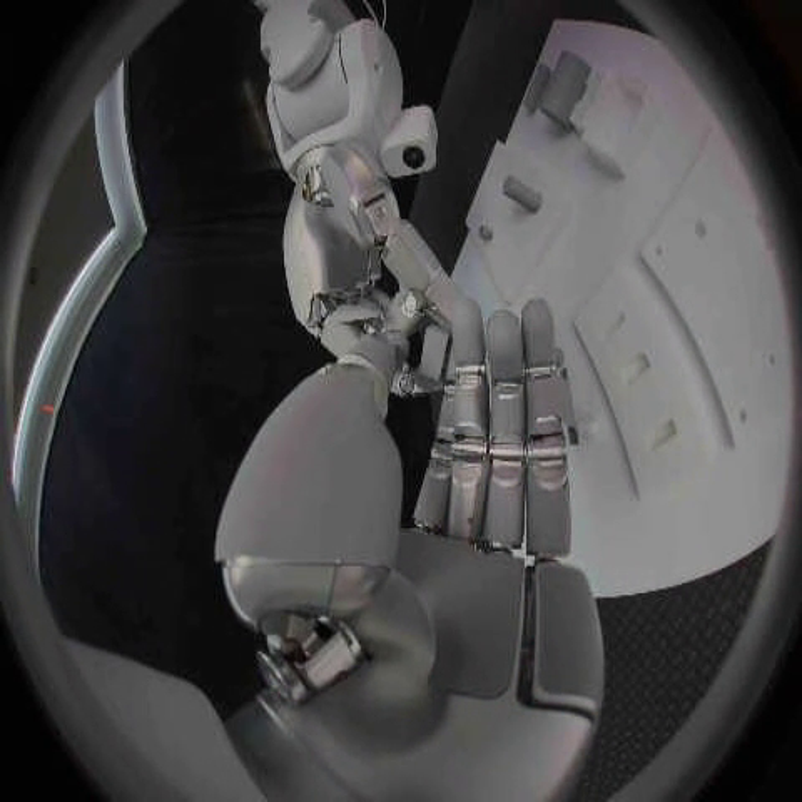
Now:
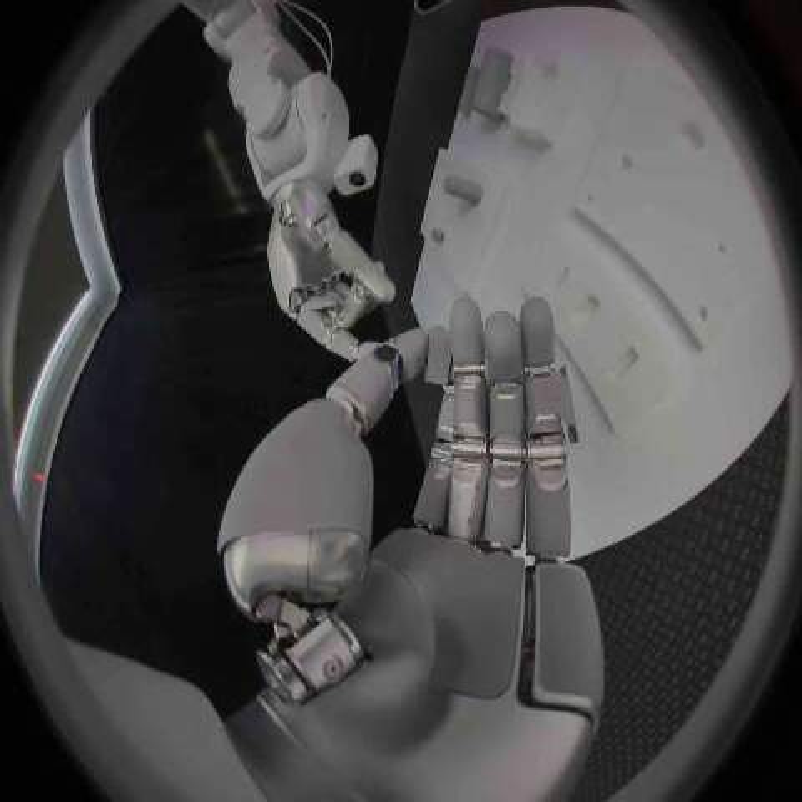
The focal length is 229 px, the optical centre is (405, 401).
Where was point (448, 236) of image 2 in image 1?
[497, 237]
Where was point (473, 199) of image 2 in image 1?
[530, 207]
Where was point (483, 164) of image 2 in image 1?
[545, 172]
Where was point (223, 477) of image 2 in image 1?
[235, 431]
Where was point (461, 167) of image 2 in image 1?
[520, 169]
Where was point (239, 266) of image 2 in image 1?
[271, 222]
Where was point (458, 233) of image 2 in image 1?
[508, 237]
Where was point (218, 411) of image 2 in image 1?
[236, 365]
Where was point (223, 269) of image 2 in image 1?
[253, 223]
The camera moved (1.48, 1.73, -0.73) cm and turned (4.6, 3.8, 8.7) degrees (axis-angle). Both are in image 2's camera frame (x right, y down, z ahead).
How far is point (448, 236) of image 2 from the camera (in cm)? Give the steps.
Same point in image 1: (497, 237)
Lens distortion: too large to triangulate
Depth ≈ 24.3 cm
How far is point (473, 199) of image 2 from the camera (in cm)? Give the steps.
Same point in image 1: (530, 207)
Lens distortion: too large to triangulate
Depth ≈ 18.1 cm
